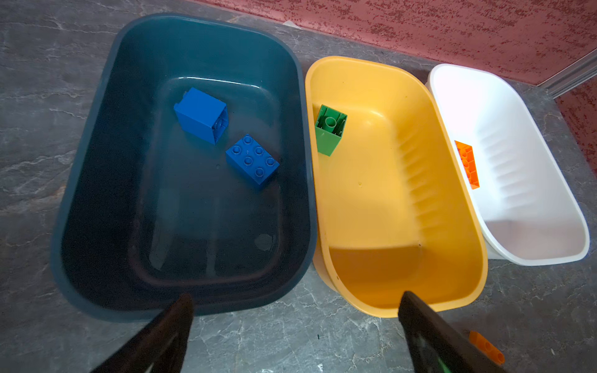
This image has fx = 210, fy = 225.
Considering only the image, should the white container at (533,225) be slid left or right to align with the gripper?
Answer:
Left.
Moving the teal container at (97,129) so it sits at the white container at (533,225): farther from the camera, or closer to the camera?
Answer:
Farther.
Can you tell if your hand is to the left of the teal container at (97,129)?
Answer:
No.
